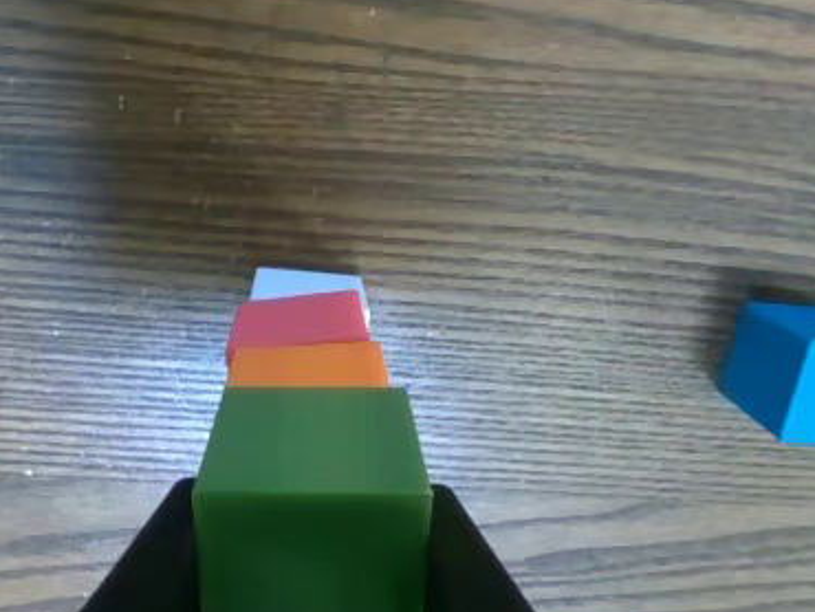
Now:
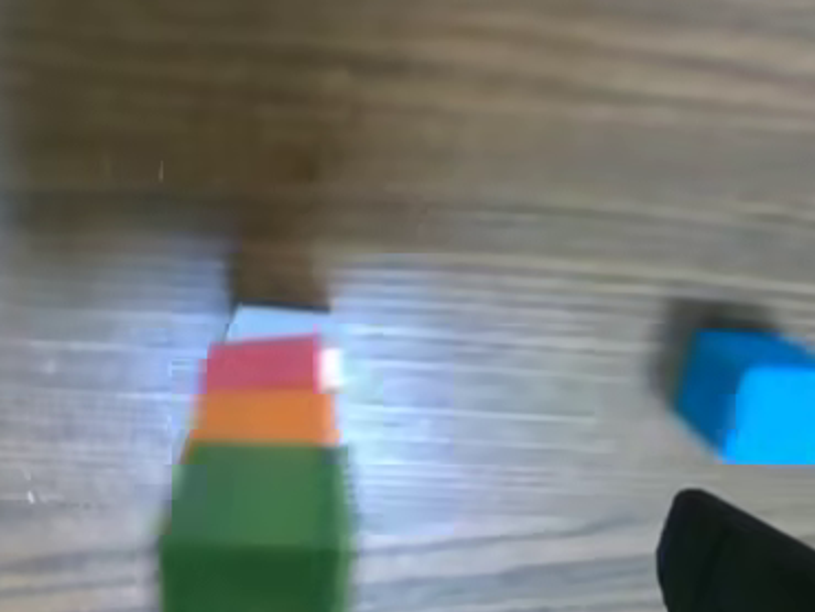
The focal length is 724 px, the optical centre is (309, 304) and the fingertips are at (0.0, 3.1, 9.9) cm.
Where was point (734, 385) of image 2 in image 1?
[788, 358]
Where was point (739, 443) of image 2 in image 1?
[790, 421]
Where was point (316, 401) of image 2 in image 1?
[365, 348]
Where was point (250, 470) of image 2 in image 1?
[297, 414]
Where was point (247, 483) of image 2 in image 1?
[296, 428]
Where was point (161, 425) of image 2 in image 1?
[172, 395]
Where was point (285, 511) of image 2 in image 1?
[343, 457]
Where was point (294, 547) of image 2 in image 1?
[358, 495]
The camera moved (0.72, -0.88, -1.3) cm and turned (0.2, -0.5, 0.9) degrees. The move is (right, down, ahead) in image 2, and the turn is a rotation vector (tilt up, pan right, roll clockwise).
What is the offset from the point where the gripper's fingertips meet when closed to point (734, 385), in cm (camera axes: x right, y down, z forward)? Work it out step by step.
Same point in image 1: (788, 358)
Lens distortion: small
Without the rotation = (788, 358) rotated by (-0.2, 0.5, -0.9) degrees = (798, 353)
Parallax in x = 798 − 734 = 64 px
Pixels from centre = 798 − 309 = 489 px
Depth = (focal length × move right − pixels from centre × move ahead) ÷ parallax = (724 × 0.72 − 489 × (-1.3)) ÷ 64 = (521.28 − (-635.7)) ÷ 64 = 1156.98 ÷ 64 = 18.1 cm
Right of the camera = (x − centre x) × depth ÷ focal length = (734 − 309) × 18.1 ÷ 724 = 10.6 cm
Down from the camera = (y − centre y) × depth ÷ focal length = (385 − 304) × 18.1 ÷ 724 = 2.0 cm
Offset = (right, down, depth) − fingertips = (10.6, 2.0, 18.1) − (0.0, 3.1, 9.9) = (10.6, -1.1, 8.2) cm
Would the fingertips close on that exact spot? no
